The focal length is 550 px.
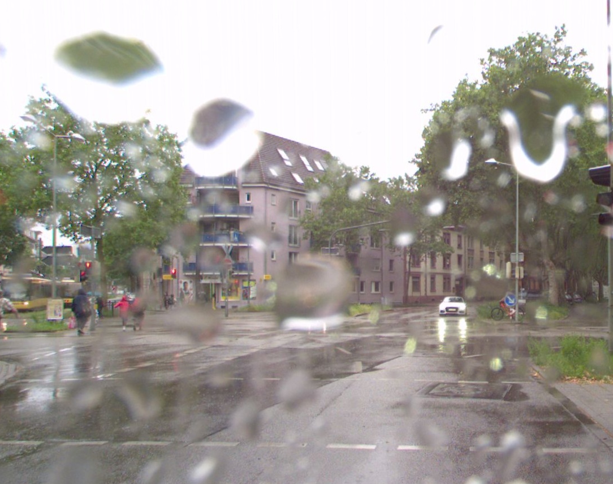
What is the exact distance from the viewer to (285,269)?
5762 centimetres

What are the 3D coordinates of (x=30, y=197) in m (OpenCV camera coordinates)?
(-15.14, -2.31, 36.21)

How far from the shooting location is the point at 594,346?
34.3 feet

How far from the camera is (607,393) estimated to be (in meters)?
6.94

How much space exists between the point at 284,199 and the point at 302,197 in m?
2.49

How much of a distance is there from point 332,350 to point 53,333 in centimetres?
1272

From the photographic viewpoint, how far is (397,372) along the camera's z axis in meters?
9.57

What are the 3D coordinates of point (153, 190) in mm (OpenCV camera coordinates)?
(-9609, -3214, 40255)

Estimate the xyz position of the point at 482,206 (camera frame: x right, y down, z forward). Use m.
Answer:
(13.96, -2.82, 41.70)

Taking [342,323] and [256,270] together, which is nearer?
[342,323]

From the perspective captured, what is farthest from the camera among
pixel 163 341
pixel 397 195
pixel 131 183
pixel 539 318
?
pixel 397 195

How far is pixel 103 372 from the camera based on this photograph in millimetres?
11340

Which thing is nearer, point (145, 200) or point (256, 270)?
point (145, 200)

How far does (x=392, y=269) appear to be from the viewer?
231 ft

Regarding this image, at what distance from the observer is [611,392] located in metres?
7.01

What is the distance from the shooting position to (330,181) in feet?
184

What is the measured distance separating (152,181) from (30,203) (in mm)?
6792

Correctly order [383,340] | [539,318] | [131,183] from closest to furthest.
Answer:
[383,340] < [539,318] < [131,183]

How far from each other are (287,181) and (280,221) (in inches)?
172

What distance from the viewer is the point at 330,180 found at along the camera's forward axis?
5802cm

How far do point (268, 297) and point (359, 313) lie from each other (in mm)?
19947

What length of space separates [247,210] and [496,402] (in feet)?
117
